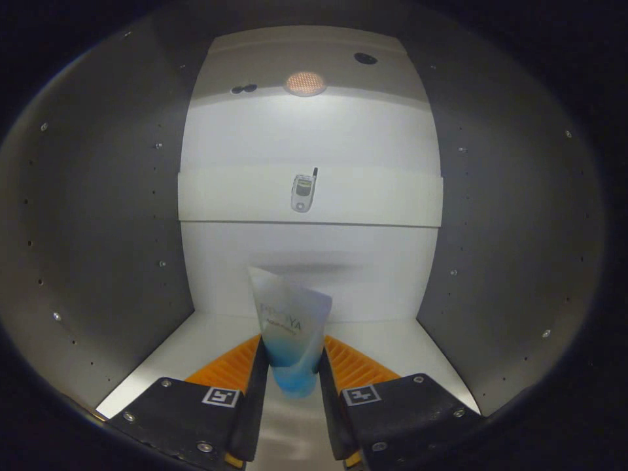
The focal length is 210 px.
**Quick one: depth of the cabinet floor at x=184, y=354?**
~17.1 centimetres

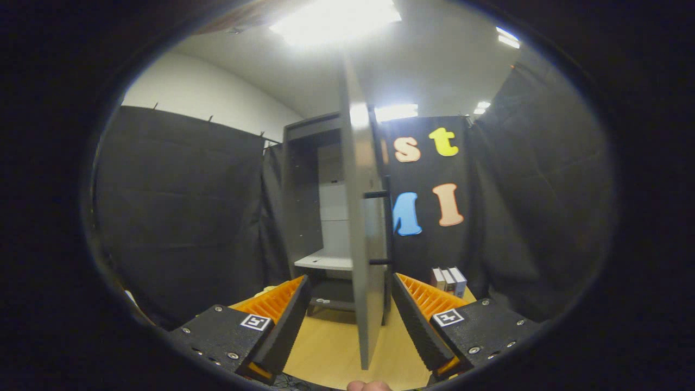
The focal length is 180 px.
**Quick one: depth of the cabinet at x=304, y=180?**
~77.4 centimetres

